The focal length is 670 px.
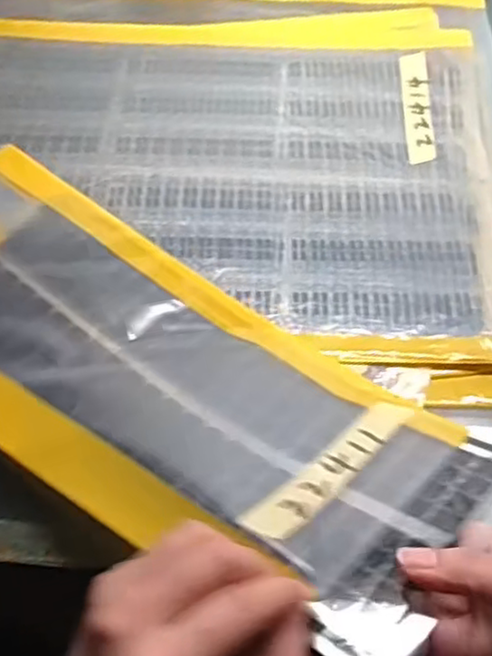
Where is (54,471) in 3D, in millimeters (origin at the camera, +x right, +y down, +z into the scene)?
(-102, 77, 352)

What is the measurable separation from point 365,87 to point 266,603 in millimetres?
462

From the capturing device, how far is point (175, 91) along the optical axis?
0.581 meters

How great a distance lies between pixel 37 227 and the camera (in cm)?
49.0

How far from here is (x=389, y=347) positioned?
0.431 metres

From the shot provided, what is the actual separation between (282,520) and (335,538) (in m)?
0.026

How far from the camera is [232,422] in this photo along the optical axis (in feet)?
1.257

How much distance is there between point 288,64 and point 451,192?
0.613ft

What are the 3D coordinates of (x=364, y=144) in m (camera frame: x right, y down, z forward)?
(0.092, -0.138, 0.547)

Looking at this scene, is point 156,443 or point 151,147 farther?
point 151,147

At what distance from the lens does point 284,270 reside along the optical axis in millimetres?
471

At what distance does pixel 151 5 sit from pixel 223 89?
0.145 m

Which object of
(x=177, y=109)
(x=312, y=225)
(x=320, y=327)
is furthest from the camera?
(x=177, y=109)

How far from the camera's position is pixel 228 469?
0.352m

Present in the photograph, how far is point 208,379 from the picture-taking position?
40.8 centimetres

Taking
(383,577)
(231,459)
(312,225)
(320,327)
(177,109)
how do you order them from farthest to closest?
(177,109)
(312,225)
(320,327)
(231,459)
(383,577)

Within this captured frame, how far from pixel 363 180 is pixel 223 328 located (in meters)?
0.172

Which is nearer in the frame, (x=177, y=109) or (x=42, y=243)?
(x=42, y=243)

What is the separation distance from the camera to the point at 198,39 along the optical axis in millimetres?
618

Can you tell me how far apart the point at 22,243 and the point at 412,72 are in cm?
34.8

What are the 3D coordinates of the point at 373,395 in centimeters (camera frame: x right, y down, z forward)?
(7.3, 4.0, 38.7)

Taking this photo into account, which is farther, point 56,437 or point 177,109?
point 177,109

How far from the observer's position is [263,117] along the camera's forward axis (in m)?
0.561
